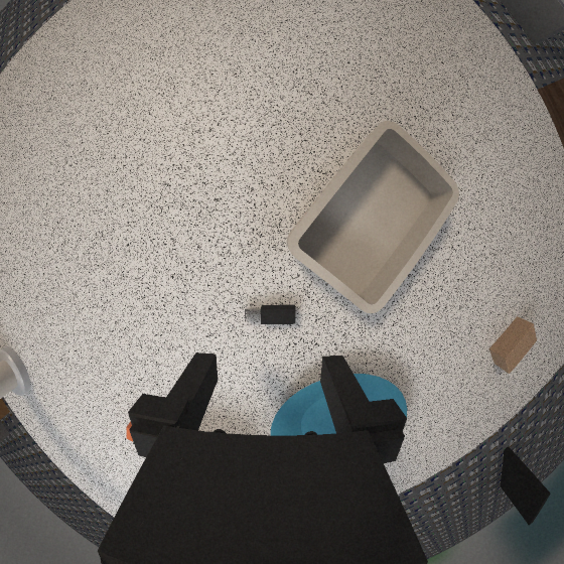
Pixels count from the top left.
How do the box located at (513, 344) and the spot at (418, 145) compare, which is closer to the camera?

The spot at (418, 145)

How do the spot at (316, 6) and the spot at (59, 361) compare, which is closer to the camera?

The spot at (316, 6)

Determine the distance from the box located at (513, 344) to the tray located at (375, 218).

250 millimeters

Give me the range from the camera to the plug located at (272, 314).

235 millimeters

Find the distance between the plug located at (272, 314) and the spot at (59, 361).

317 millimeters

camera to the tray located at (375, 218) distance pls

231 millimeters

